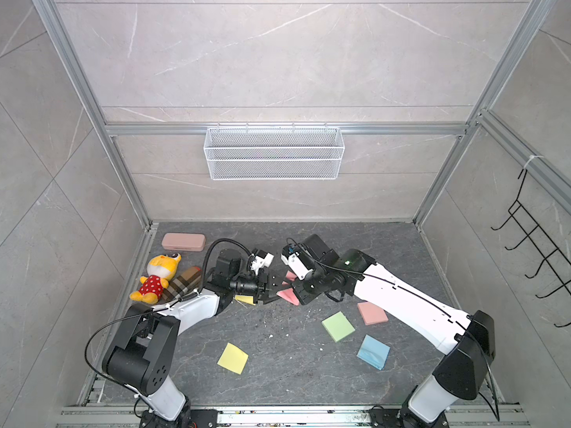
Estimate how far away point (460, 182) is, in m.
1.014
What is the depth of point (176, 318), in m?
0.510
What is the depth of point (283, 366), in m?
0.850
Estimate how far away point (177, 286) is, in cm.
98.9
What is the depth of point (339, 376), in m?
0.836
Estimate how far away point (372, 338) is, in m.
0.898
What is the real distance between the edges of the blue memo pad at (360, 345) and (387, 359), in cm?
8.5
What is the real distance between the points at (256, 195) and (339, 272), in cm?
70.3
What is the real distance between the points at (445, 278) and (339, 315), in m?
0.495
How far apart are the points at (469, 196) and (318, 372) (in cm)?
77.9
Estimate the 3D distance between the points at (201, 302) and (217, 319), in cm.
36.5
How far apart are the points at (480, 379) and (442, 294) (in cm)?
62.4
